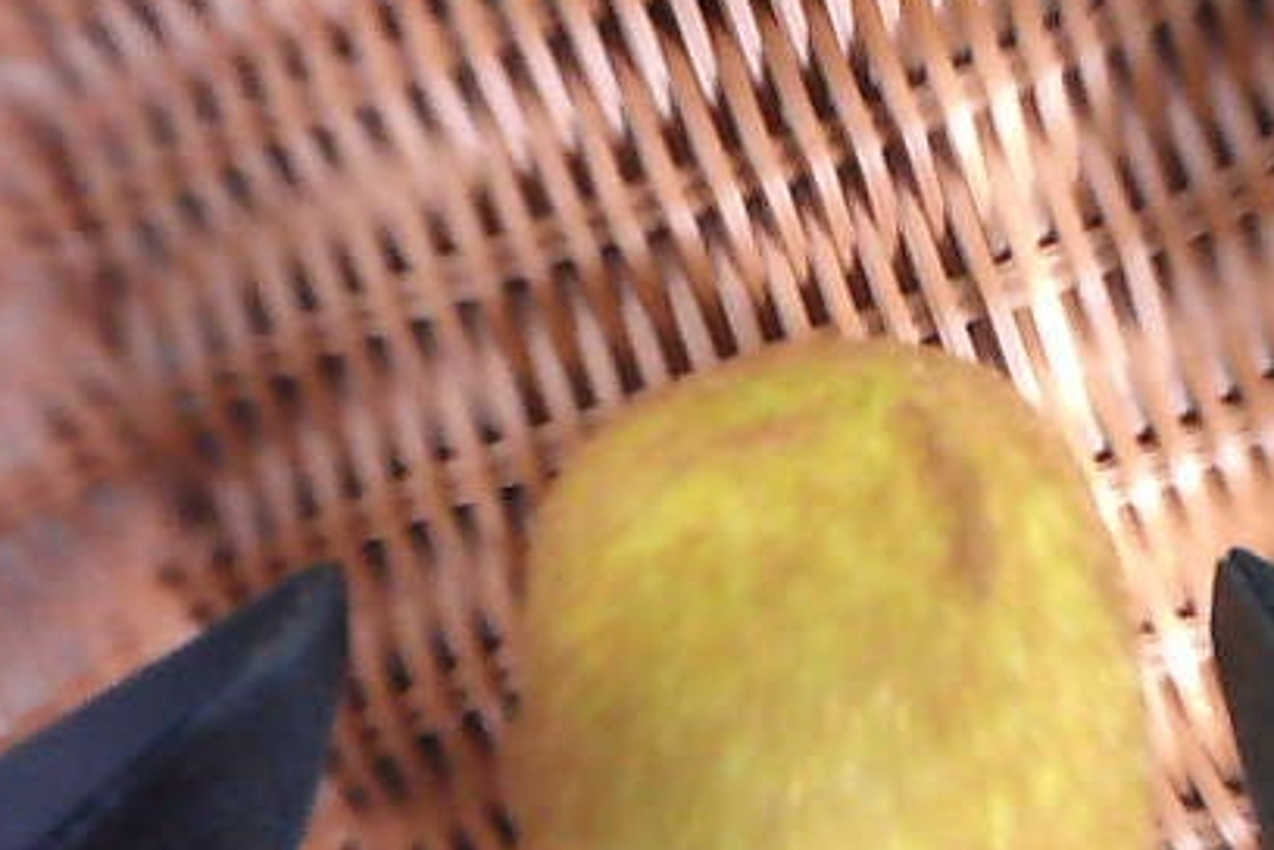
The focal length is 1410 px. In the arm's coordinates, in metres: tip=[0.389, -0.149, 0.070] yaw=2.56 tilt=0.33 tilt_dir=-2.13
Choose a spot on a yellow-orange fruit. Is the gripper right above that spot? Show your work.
Yellow-orange fruit: at (825, 679)
Spot straight below the gripper: (796, 598)
Gap right in the picture ≈ 0.002 m
Gap up in the picture ≈ -0.002 m
Picture right, in the arm's axes = (cos(yaw), sin(yaw)) = (cos(2.56), sin(2.56)) = (-0.836, 0.549)
Picture up, in the arm's axes = (-sin(yaw), cos(yaw)) = (-0.549, -0.836)
Move = gap right * picture right + gap up * picture up = 0.002 * (-0.836, 0.549) + (-0.002) * (-0.549, -0.836) = (-0.001, 0.003) m
New position = tip + move = (0.389, -0.149) + (-0.001, 0.003) = (0.388, -0.146) m
Length of the move = sqrt((-0.001)^2 + 0.003^2) = 0.003 m
Lined up (within 0.02 m)? 0.003 < 0.02, so yes
